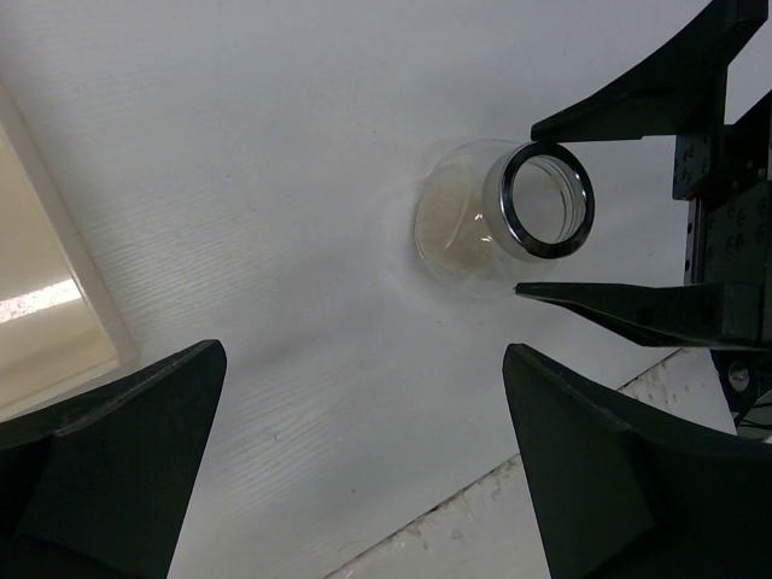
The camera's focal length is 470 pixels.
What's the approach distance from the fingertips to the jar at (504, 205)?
11.5 cm.
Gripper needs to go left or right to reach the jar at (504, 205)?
Right.
